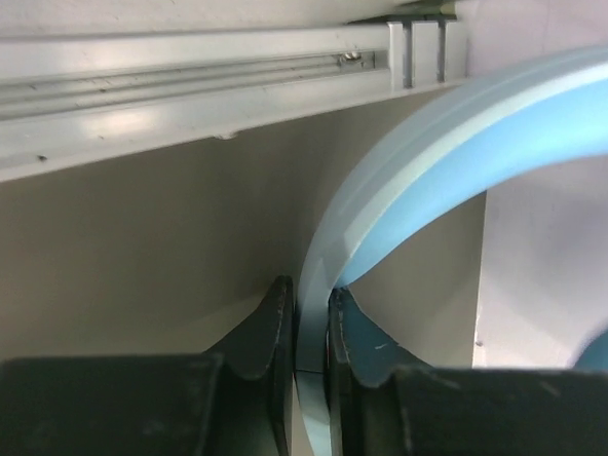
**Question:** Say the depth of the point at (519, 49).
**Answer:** 8 inches

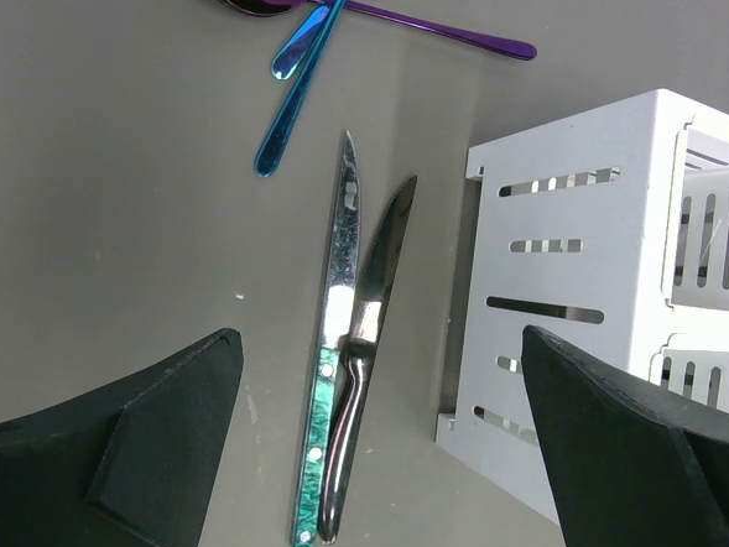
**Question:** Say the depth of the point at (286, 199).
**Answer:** 10 inches

